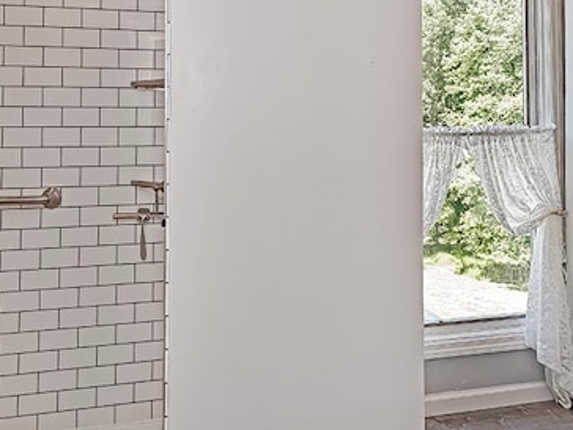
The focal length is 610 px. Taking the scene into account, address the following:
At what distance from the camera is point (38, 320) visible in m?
1.77

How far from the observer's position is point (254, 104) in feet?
3.89

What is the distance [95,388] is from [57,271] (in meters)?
0.34

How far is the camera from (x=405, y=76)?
1250 millimetres

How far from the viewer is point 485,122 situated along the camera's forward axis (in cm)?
293

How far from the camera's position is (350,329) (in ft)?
4.19

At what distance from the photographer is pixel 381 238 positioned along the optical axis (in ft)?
4.17

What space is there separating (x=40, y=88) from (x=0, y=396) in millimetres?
861

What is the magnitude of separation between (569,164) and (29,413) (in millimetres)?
2495

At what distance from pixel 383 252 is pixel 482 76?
1955 mm

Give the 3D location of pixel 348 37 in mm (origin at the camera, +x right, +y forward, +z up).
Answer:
(127, 1208, 364)

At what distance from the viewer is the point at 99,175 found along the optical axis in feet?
5.64

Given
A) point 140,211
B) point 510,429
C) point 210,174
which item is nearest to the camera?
point 210,174

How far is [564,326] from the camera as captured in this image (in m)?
2.92

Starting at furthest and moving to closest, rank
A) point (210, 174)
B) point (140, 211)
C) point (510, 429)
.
point (510, 429)
point (140, 211)
point (210, 174)

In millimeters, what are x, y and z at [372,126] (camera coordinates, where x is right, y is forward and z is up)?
(177, 1242, 184)

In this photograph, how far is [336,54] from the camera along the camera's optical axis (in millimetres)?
1207

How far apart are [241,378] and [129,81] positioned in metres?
0.85

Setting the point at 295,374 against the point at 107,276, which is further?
the point at 107,276

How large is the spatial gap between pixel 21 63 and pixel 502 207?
221cm

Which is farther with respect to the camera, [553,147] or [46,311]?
[553,147]

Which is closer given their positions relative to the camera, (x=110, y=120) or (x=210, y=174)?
(x=210, y=174)

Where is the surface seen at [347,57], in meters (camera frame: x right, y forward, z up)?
(0.12, 1.21, 0.32)
